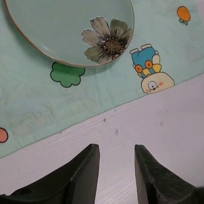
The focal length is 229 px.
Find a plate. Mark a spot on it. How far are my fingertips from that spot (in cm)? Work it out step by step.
Where the fingertips would meet: pixel (115, 148), depth ≈ 14.9 cm
Plate: pixel (70, 21), depth ≈ 34.6 cm
Ahead = object depth - fingertip depth = 34.6 - 14.9 = 19.7 cm
Right of the fingertips ≈ -7.6 cm
Down from the fingertips ≈ -17.2 cm
Straight-line distance = √(ahead² + right² + down²) = √(19.7² + (-7.6)² + (-17.2)²) = 27.2 cm
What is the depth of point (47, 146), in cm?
30.8
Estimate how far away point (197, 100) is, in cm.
45.3
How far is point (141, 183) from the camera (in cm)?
10.1
